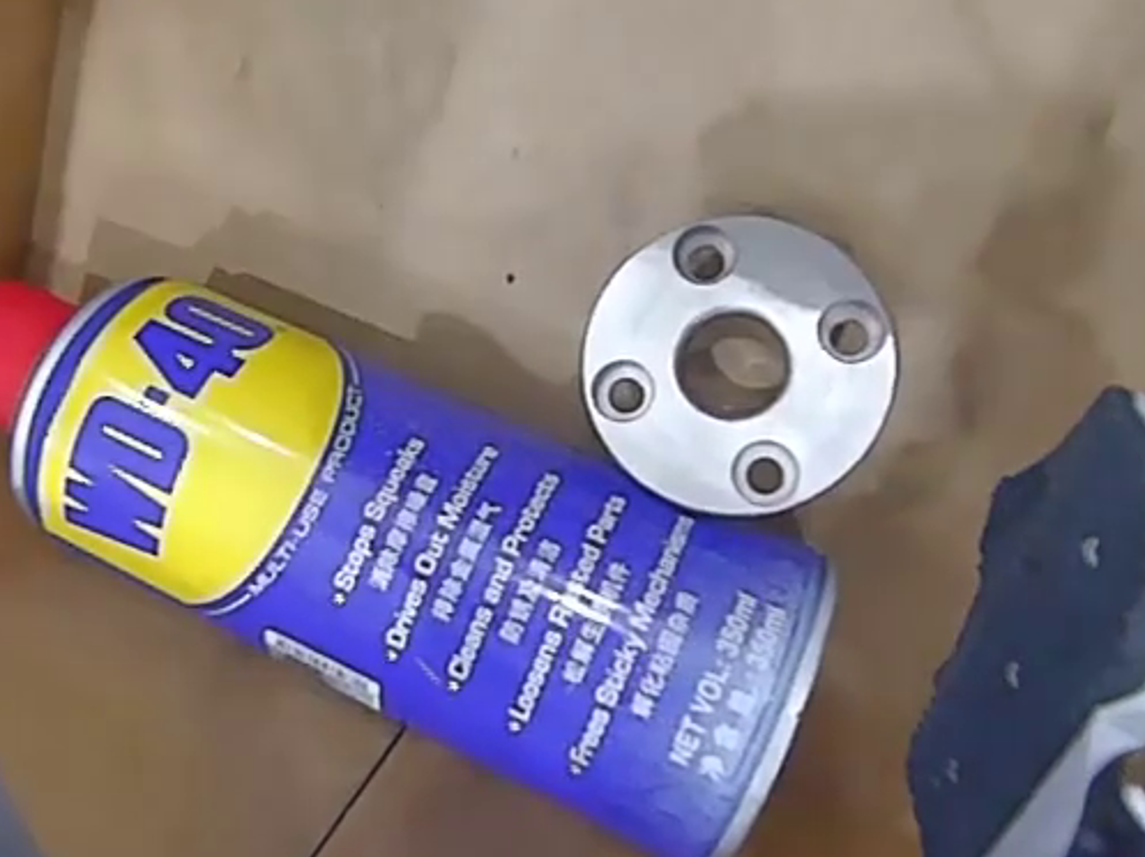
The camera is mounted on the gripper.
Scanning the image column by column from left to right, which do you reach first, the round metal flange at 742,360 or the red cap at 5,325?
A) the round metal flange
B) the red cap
B)
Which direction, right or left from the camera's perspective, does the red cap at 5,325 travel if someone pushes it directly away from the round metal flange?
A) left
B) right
A)
